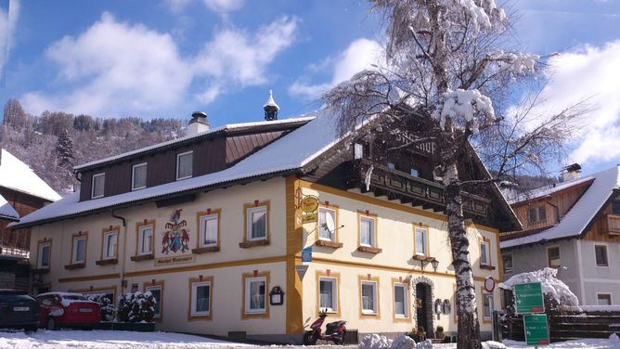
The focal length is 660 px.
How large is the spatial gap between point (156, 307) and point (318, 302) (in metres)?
7.29

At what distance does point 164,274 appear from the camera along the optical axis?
2617 centimetres

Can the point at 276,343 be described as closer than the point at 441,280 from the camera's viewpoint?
Yes

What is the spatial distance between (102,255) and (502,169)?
19.8 meters

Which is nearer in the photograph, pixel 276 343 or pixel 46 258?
pixel 276 343

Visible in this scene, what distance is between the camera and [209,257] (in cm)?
2478

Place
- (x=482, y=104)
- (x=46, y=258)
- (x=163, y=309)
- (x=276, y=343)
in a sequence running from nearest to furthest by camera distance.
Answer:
(x=482, y=104)
(x=276, y=343)
(x=163, y=309)
(x=46, y=258)

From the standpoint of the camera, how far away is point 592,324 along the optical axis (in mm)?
25031

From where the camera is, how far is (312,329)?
843 inches

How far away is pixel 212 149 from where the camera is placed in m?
26.7

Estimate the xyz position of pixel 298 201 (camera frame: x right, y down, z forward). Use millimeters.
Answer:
(-398, 939, 22594)

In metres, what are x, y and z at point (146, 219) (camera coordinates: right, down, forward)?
(-6.87, 1.89, 27.62)

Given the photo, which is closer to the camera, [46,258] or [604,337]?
[604,337]

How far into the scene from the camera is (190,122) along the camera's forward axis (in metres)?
32.9

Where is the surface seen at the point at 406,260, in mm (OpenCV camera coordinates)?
(4007, 3546, 27219)

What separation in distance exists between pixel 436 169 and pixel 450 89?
235 cm

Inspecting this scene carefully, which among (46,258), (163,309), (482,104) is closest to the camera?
(482,104)

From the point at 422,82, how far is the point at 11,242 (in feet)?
111

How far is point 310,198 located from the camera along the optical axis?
22.2 metres

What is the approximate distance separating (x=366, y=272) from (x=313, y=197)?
4496 mm

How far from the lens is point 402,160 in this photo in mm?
27156

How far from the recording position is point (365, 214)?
25594mm

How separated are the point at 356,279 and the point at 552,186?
1059 centimetres
